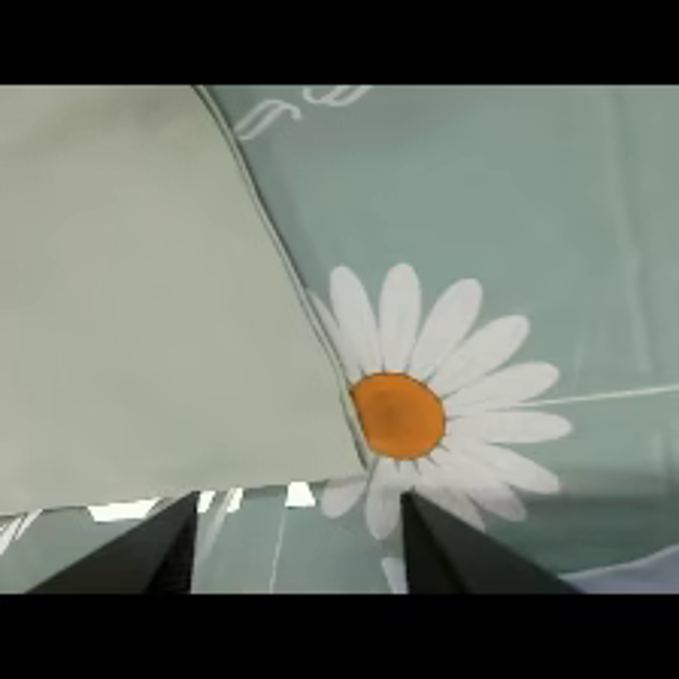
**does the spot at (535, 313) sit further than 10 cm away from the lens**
Yes

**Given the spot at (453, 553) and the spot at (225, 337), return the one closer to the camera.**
The spot at (453, 553)

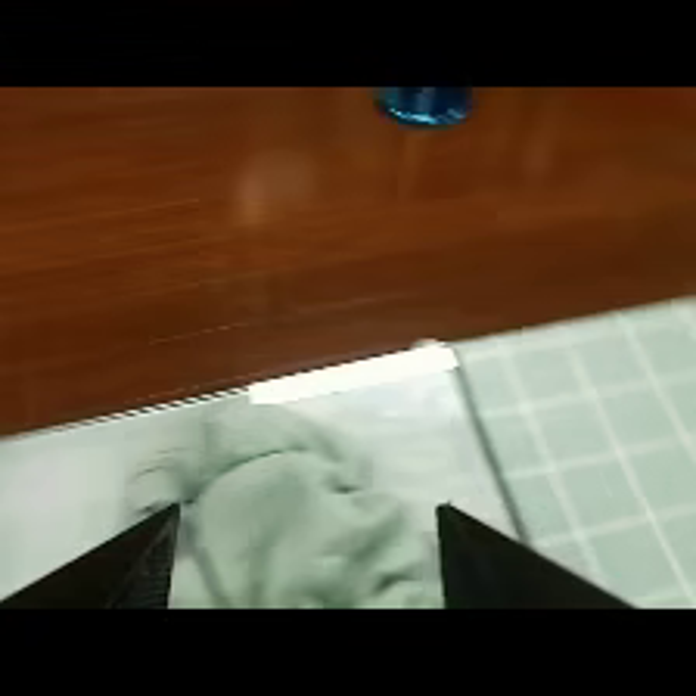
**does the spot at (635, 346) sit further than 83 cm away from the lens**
No

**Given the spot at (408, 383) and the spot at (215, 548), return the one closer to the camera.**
The spot at (215, 548)

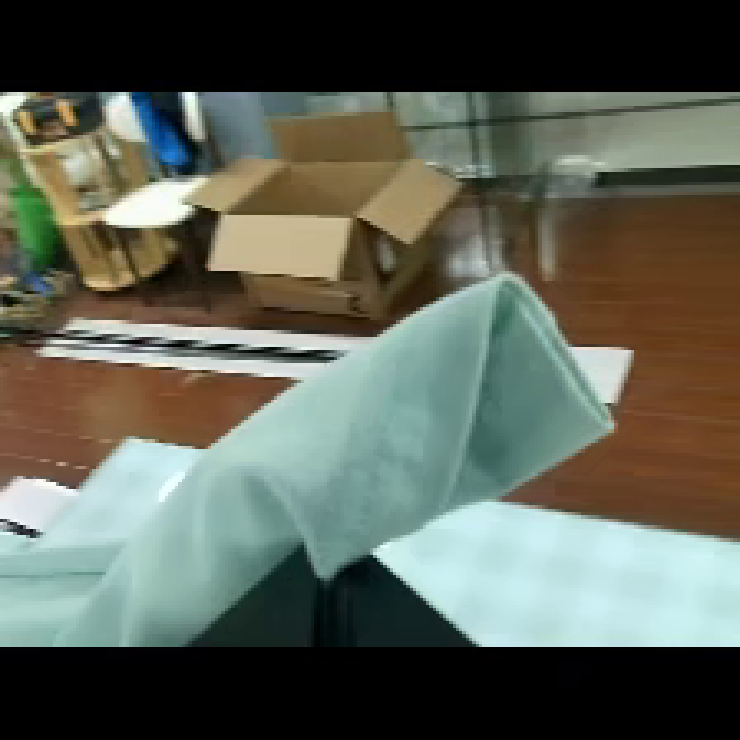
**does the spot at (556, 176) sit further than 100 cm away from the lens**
Yes

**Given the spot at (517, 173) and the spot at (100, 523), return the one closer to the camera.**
The spot at (100, 523)

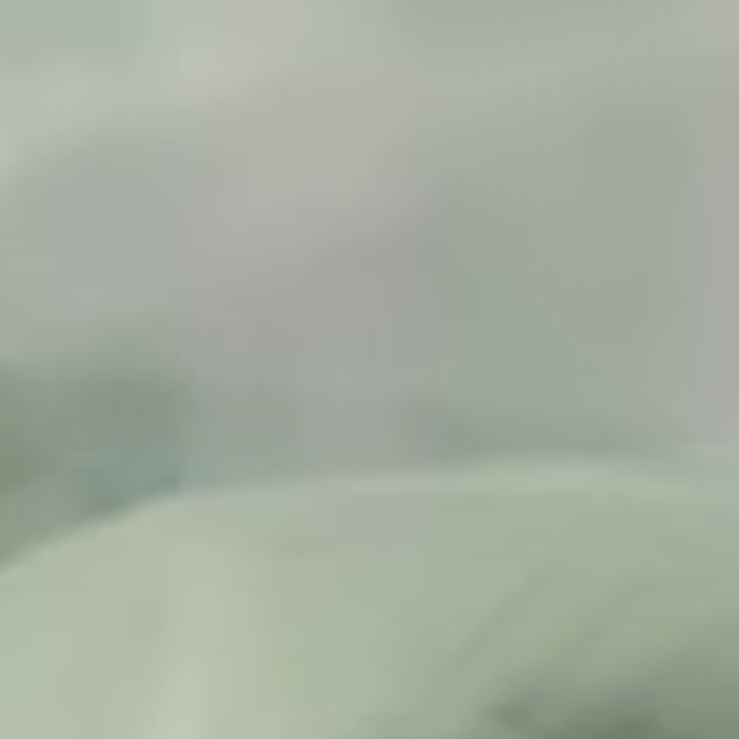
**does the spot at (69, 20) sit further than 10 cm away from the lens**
Yes

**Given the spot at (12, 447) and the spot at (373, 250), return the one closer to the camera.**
The spot at (373, 250)

